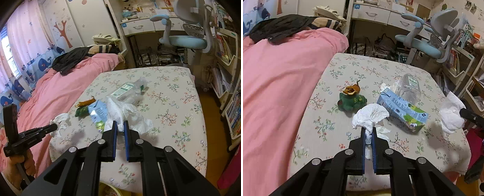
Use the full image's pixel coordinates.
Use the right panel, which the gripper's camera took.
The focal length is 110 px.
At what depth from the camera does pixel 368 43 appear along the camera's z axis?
1481 mm

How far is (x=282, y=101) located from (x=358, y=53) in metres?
1.424

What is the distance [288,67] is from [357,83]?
0.687 ft

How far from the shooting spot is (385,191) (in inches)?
5.34

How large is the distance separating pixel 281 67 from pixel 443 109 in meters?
0.404

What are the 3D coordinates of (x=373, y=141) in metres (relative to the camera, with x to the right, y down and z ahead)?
(0.009, 0.039, 0.092)

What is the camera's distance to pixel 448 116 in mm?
157

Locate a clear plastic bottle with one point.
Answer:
[409,88]

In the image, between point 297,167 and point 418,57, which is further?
point 418,57

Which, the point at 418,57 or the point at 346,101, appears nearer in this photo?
the point at 346,101

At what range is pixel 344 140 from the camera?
18.7 cm

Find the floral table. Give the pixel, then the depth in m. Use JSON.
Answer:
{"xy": [349, 67], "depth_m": 0.387}

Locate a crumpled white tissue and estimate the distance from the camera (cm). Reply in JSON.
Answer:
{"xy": [370, 115], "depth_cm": 14.2}

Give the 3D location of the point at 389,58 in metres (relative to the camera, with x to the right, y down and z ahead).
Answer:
(0.398, -0.613, 1.528)

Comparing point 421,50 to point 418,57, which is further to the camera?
point 418,57

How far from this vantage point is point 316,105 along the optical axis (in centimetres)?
23.3

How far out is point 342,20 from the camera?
32.86 inches

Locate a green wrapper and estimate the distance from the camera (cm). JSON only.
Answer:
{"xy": [352, 102], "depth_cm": 23.0}

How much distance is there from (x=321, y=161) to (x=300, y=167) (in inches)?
4.73

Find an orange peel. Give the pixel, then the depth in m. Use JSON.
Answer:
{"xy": [351, 89], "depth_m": 0.243}

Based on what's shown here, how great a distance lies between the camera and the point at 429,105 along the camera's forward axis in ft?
1.031

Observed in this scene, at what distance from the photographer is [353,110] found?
0.245 meters

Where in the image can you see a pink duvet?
(271, 81)
